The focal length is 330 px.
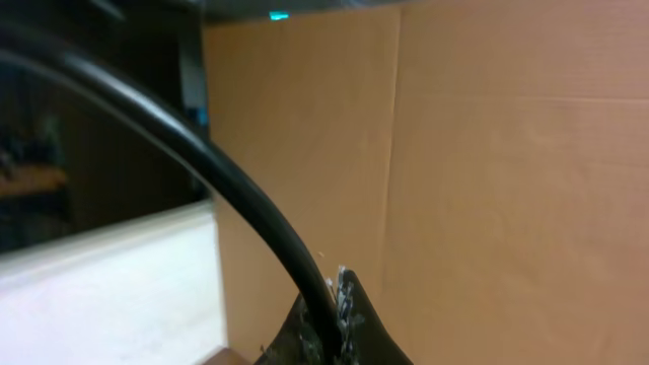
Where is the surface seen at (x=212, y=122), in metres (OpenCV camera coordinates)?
(-0.201, -0.109, 0.607)

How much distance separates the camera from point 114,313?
1.982 ft

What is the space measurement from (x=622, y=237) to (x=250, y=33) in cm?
53.9

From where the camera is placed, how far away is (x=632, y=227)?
320mm

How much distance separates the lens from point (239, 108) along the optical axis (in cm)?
56.5

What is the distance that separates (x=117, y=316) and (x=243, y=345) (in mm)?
316

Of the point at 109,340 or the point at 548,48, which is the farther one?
the point at 109,340

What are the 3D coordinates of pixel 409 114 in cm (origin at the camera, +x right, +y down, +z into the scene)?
(11.0, -8.4, 41.2)

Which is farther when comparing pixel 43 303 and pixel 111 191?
pixel 111 191

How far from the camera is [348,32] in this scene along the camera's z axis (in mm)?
432

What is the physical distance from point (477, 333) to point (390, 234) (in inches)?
6.55

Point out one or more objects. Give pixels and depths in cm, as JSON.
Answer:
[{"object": "cardboard wall", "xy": [507, 152], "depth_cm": 36.3}]

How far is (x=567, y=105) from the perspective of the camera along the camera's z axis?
326 millimetres

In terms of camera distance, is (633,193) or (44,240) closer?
(633,193)

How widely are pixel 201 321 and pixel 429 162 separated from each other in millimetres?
657

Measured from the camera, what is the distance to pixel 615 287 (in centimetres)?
33.7

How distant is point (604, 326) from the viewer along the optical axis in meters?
0.349

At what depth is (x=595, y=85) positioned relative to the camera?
12.29 inches
